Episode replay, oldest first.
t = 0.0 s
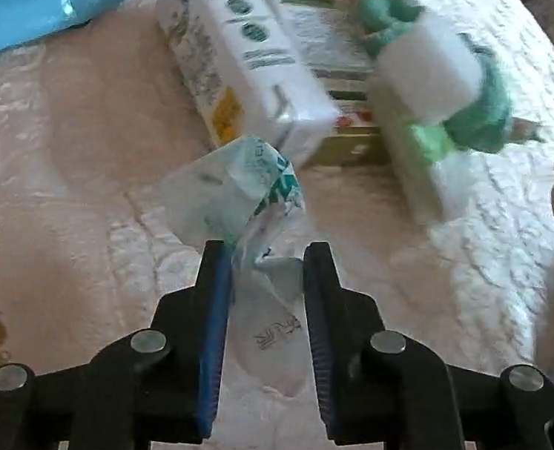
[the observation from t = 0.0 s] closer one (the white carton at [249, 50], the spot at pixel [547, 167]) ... white carton at [249, 50]
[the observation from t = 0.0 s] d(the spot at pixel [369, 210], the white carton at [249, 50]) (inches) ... 3.9
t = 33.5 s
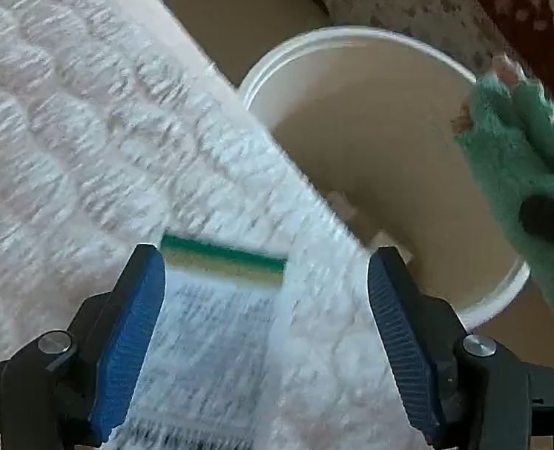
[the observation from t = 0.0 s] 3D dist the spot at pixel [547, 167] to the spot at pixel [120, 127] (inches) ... 11.8
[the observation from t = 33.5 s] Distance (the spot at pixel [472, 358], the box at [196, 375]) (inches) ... 4.1
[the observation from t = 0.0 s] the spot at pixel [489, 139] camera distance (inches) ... 9.8
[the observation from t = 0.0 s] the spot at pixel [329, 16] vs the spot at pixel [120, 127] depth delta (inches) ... 1.8
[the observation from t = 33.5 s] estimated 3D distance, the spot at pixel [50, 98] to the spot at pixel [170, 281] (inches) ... 4.2
